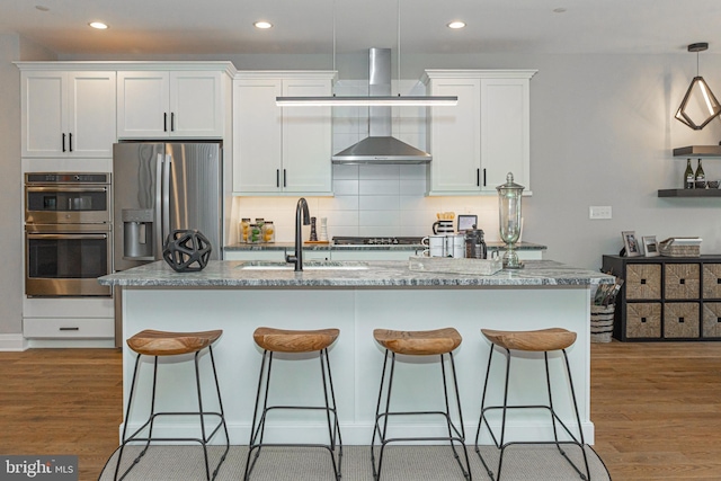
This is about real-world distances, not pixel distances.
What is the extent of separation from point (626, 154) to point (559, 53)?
45.1 inches

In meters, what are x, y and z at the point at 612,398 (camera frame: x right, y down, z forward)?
(1.59, 1.00, 3.65)

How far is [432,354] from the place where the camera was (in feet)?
8.05

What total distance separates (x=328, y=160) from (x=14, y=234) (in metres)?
2.75

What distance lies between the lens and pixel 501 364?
114 inches

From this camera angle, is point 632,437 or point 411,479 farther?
point 632,437

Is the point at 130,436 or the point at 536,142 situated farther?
the point at 536,142

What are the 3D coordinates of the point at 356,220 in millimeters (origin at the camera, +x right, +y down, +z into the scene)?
(-37, -191, 5453)

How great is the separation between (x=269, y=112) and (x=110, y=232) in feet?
5.53

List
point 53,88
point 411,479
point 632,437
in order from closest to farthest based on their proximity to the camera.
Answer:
point 411,479
point 632,437
point 53,88

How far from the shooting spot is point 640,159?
5461mm

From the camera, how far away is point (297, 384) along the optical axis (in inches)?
114

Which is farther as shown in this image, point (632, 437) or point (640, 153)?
point (640, 153)

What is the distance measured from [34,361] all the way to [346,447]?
3023 mm

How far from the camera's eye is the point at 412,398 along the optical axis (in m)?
2.88

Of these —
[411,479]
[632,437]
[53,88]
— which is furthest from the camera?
[53,88]

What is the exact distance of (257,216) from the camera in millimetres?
5430

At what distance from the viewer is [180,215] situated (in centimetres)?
469

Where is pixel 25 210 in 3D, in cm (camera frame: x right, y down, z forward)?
(-280, -25, 484)

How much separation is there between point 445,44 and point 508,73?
612mm

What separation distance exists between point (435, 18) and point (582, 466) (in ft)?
10.9

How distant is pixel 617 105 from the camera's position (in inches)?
214

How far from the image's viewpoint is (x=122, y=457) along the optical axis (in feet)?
9.05
